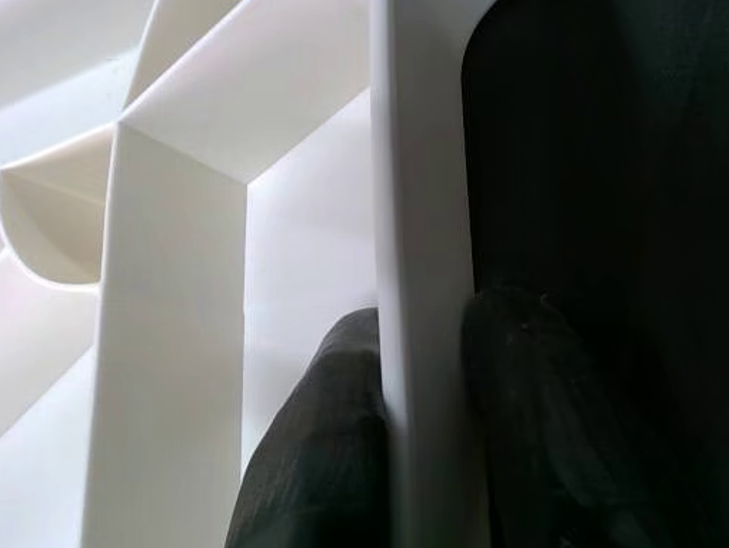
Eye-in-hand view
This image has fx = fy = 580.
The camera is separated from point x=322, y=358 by 7.9cm.
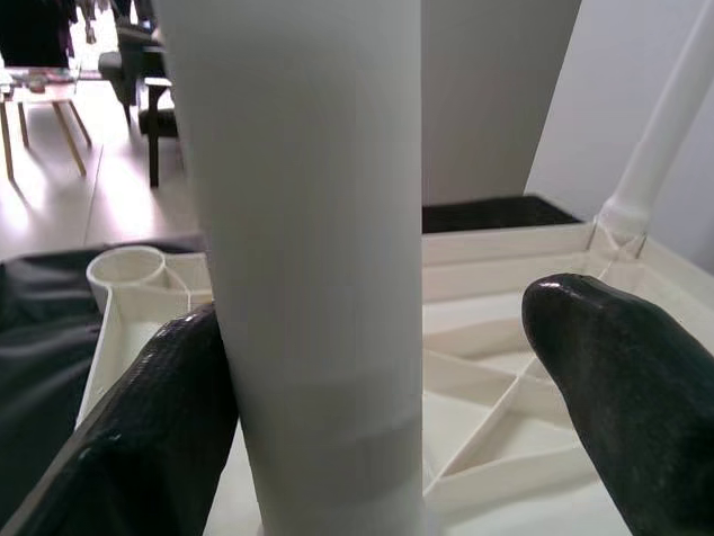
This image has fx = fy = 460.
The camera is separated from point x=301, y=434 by 7.6cm.
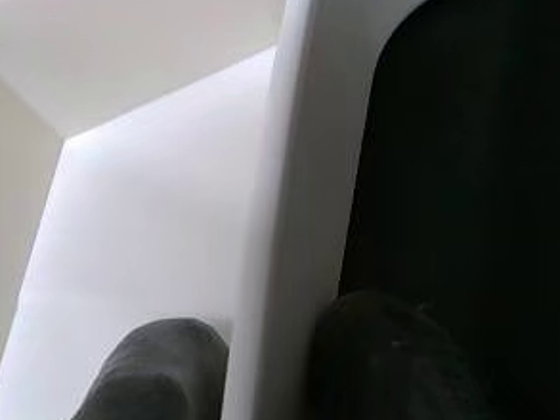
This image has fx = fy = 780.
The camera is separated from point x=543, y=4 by 12.5cm.
